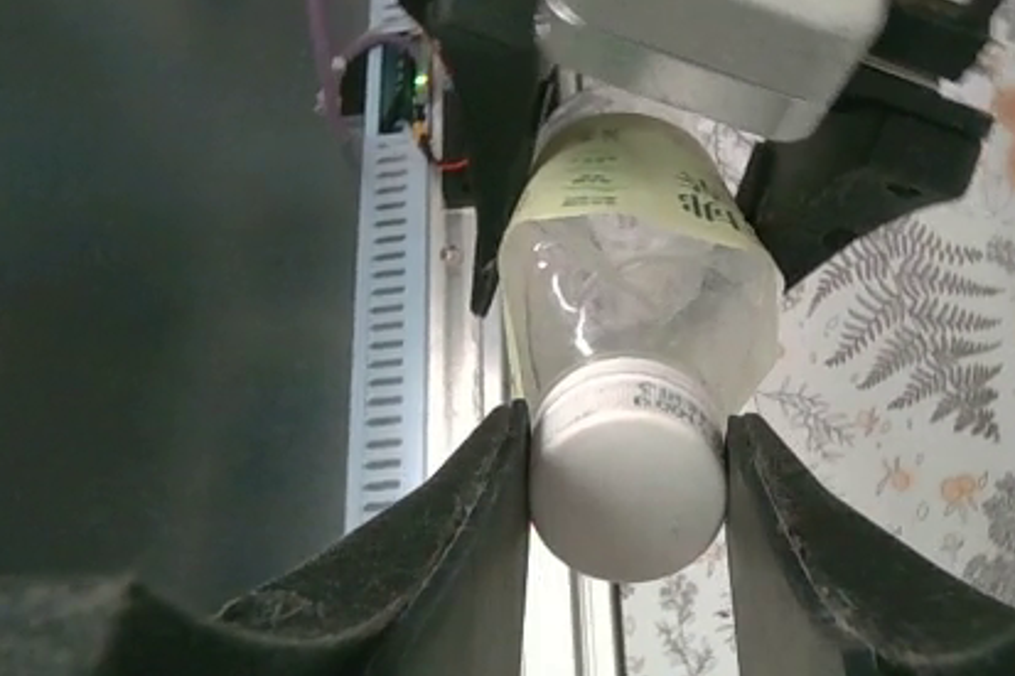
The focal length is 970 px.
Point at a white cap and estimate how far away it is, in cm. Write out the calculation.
Position in the image: (625, 451)
Edge pixels: (532, 470), (723, 470)
Size in pixels = 723 - 532 = 191 px
Actual size ≈ 2.6 cm
Depth = focal length * actual size / size in pixels = 970 * 2.6 / 191 = 13.2 cm
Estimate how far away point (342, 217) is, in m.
0.559
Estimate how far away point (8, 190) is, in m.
0.586
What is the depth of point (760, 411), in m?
0.485
